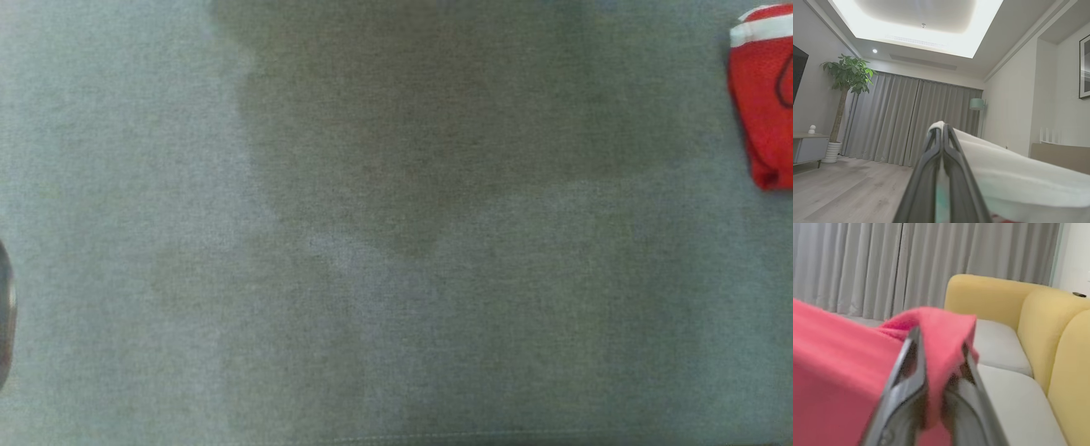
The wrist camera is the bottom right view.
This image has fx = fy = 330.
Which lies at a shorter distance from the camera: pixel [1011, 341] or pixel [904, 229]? Pixel [1011, 341]
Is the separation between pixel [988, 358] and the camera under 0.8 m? No
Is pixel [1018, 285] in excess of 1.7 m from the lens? Yes
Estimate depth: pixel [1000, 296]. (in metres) 2.55 m
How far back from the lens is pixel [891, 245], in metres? 3.45 m
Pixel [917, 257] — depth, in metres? 3.45 m
